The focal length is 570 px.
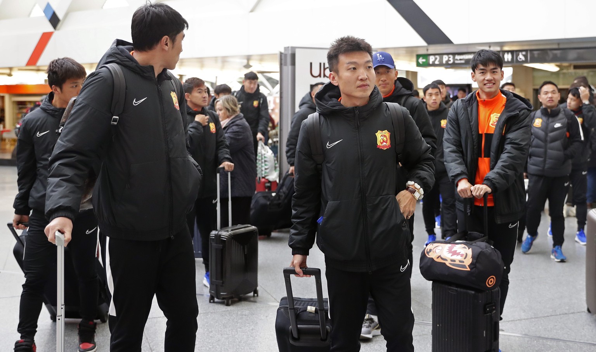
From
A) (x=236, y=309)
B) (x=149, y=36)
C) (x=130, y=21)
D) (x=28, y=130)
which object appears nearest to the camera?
(x=149, y=36)

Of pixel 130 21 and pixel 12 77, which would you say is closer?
pixel 130 21

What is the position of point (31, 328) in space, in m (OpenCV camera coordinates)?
(-1.63, 0.93, 3.46)

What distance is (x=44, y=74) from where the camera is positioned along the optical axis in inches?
862

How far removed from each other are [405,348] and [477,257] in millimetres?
663

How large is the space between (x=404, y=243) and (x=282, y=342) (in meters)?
0.89

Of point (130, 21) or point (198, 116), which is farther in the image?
point (130, 21)

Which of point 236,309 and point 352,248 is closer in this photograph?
point 352,248

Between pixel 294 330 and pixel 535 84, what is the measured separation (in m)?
13.1

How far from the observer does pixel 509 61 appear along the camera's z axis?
1096cm

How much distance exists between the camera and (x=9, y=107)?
24734 millimetres

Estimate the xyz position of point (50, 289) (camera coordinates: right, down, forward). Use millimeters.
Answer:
(-1749, 799, 3990)

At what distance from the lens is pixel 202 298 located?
15.8 feet

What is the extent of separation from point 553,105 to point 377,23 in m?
6.66

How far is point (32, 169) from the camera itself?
349cm

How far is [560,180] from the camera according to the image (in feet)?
20.4

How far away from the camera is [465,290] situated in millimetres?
2939

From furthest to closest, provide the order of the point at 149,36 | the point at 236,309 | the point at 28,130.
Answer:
the point at 236,309
the point at 28,130
the point at 149,36

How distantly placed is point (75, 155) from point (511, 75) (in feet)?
41.5

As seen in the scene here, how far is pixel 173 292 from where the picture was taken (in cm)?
254

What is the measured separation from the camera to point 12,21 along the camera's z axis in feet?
61.9

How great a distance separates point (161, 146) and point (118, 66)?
376 millimetres

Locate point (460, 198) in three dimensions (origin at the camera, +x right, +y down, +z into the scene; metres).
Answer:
(1.10, 0.15, 3.81)
